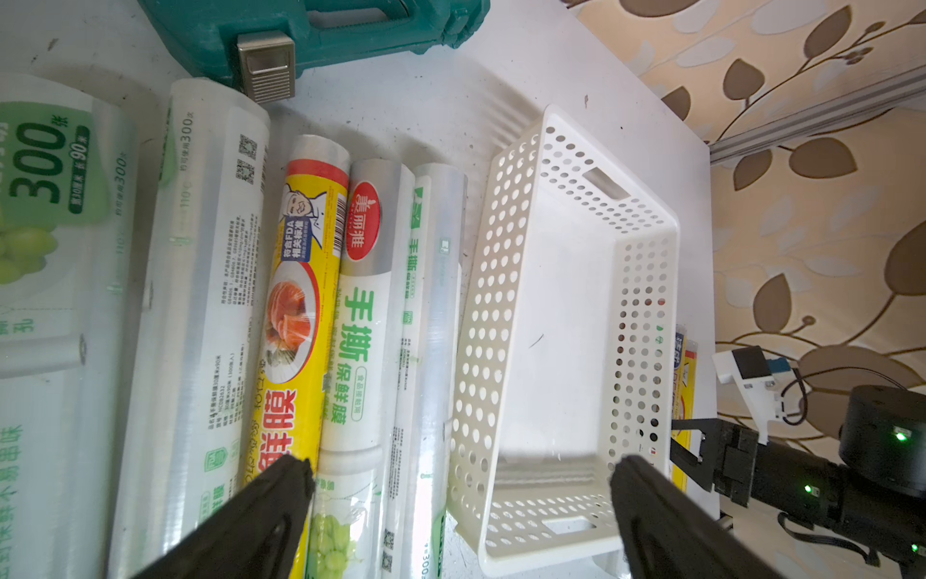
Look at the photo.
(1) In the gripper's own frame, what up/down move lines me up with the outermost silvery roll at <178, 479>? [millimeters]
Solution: down by 58
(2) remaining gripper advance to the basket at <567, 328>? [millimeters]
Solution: 261
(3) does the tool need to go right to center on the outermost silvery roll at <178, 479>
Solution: No.
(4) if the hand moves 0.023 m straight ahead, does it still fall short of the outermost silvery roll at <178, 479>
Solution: Yes.
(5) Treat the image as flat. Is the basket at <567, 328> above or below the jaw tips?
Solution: Above.
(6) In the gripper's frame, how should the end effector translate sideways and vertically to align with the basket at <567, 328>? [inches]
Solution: right by 5.0 and down by 5.0
